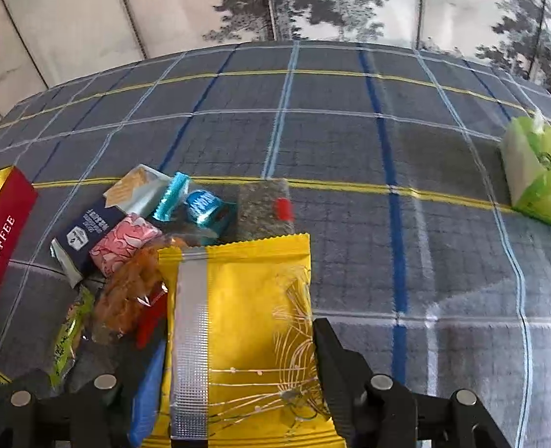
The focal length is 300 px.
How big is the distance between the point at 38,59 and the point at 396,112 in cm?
134.6

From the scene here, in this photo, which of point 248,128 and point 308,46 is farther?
point 308,46

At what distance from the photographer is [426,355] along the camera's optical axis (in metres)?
0.152

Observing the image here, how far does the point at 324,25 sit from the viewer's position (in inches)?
31.60

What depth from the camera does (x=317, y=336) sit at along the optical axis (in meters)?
0.099

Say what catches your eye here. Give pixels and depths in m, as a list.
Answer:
- dark speckled packet [265,211]: 0.194 m
- yellow snack packet [243,336]: 0.104 m
- plaid tablecloth [469,297]: 0.170 m

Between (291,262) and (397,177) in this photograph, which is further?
(397,177)

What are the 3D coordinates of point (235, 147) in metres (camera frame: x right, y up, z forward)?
(-0.037, 0.073, 0.280)

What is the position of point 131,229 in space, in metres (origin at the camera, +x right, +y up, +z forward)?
(-0.102, -0.003, 0.197)

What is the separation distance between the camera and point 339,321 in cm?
17.2

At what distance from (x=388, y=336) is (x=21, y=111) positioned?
0.830 m

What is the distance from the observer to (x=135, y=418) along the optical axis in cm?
5.8

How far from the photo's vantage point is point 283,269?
126mm

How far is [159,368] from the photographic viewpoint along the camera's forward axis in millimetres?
82

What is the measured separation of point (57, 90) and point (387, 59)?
69.0cm

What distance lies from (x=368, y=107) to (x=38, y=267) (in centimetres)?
37.5

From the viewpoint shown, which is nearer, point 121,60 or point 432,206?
point 432,206

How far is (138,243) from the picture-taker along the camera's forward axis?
7.61 inches
